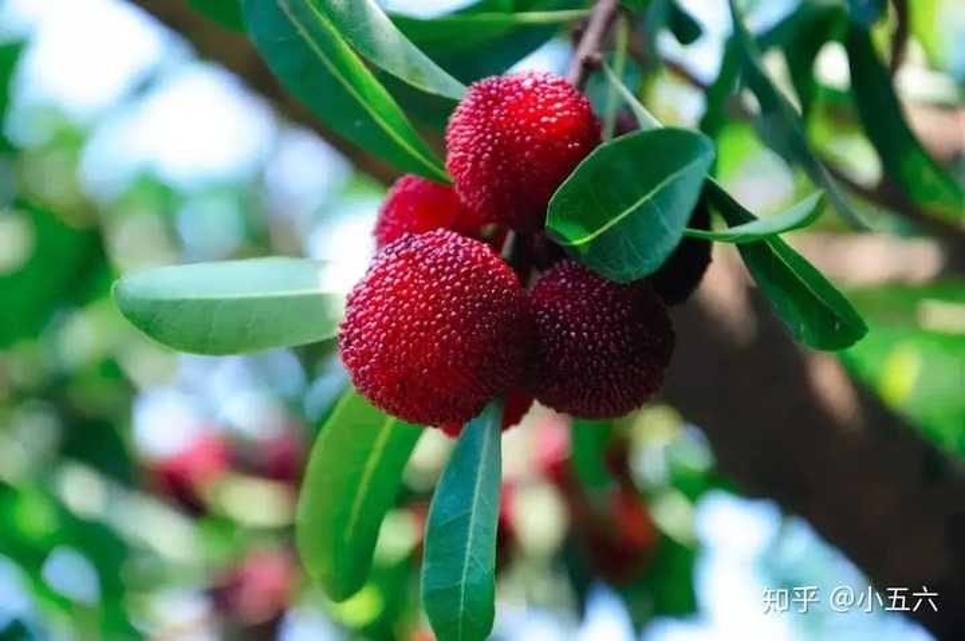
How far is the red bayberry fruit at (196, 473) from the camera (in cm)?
158.3
